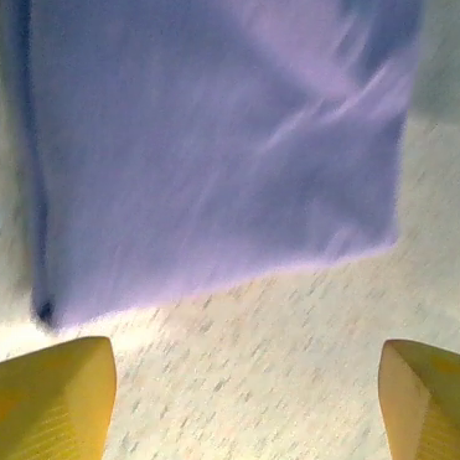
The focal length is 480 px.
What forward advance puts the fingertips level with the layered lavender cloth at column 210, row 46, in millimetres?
102 mm

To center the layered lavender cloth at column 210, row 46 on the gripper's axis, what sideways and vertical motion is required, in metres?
Left by 0.013 m, up by 0.041 m

